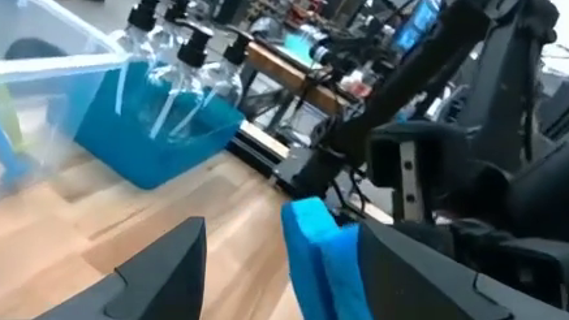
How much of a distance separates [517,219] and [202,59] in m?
0.34

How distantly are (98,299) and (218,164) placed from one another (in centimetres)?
61.7

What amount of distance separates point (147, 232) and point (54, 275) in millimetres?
120

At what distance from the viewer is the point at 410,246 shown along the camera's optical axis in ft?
0.30

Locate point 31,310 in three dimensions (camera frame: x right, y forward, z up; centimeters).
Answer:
(-18.4, 29.0, -11.0)

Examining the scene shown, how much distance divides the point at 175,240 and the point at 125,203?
0.40 m

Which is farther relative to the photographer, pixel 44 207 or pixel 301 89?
pixel 301 89

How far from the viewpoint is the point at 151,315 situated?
62 mm

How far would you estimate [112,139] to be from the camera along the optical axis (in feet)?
1.60

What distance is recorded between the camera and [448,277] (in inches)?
2.96

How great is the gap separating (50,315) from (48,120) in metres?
0.35

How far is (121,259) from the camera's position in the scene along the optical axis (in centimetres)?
38.3

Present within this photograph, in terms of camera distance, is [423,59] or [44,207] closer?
[44,207]

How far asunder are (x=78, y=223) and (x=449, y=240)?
327mm

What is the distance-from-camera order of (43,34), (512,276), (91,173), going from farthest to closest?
1. (91,173)
2. (43,34)
3. (512,276)

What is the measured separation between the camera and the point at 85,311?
0.192 feet

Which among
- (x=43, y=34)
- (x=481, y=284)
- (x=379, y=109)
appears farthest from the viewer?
(x=379, y=109)

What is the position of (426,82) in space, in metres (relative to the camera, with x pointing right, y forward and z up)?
(0.186, 0.574, 0.102)

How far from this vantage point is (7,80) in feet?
0.86

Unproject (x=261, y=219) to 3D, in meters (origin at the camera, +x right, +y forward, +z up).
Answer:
(-0.034, 0.597, -0.084)

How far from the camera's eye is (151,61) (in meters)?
0.51

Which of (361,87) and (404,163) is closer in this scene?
(404,163)

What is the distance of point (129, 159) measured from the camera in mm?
488
